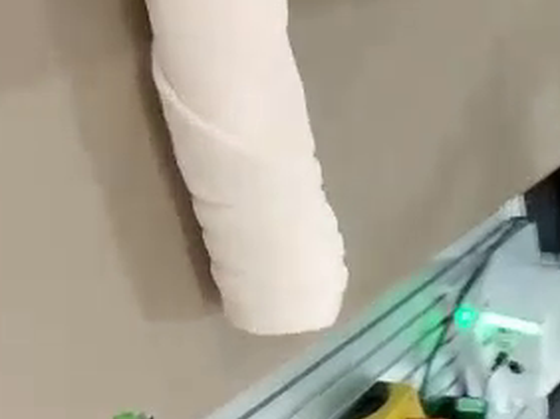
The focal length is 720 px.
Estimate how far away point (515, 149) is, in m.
0.685
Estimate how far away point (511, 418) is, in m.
1.013
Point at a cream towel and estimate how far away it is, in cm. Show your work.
Position in the image: (243, 147)
Edge pixels: (172, 155), (308, 124)
Apparent span = √((308 - 172)² + (155 - 124)²) = 139 px
True span ≈ 7.3 cm
Distance from the camera = focal length × true span / apparent span = 720 × 7.3 / 139 = 37.8 cm
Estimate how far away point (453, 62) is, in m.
0.595
